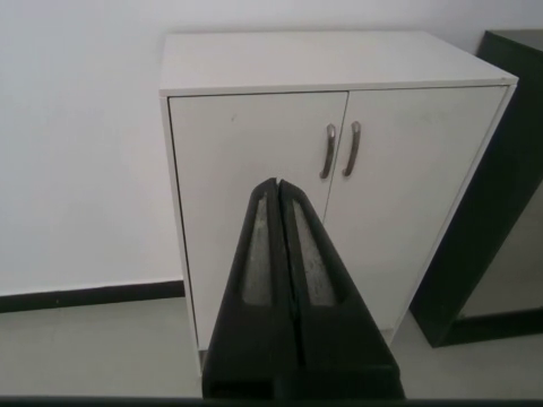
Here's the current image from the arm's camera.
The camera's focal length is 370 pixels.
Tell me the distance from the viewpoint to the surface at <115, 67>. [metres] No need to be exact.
The depth is 0.64 m.

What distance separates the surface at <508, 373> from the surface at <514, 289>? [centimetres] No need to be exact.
Around 26 cm.

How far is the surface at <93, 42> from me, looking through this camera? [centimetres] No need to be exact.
61 cm, roughly.

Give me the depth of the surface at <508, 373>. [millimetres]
Maybe 982 mm.

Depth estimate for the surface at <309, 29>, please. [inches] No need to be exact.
The surface at <309, 29> sits about 26 in away.

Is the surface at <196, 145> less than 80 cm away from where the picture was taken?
Yes.

